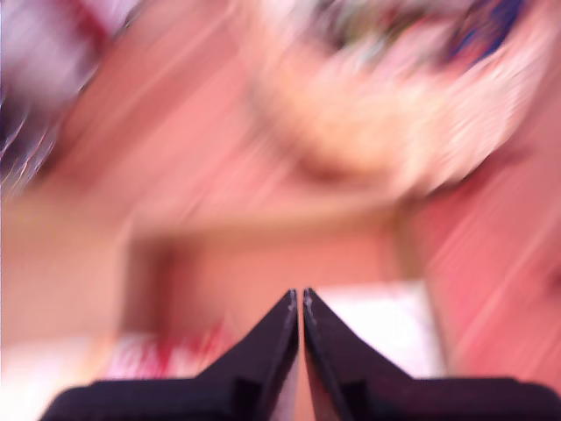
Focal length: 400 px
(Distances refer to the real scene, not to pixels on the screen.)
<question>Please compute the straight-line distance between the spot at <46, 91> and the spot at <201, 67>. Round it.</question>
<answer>about 16 centimetres</answer>
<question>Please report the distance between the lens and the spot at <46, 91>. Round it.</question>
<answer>about 41 centimetres</answer>
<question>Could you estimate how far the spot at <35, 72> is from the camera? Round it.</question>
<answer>about 39 centimetres</answer>
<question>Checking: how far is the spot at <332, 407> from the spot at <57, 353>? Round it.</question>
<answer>about 24 centimetres</answer>
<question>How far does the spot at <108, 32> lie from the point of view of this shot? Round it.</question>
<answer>about 45 centimetres</answer>
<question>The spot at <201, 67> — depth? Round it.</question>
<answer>about 42 centimetres</answer>
